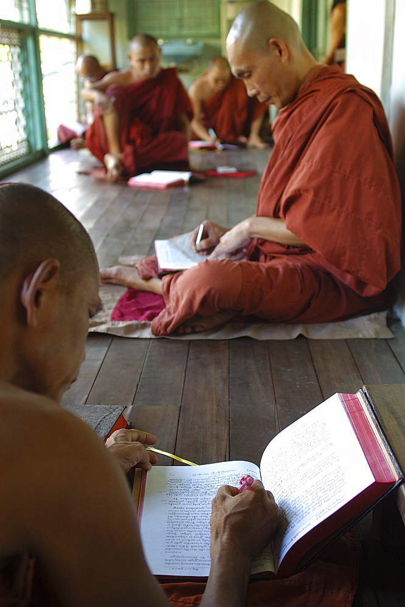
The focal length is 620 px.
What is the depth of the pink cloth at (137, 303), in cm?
249.6
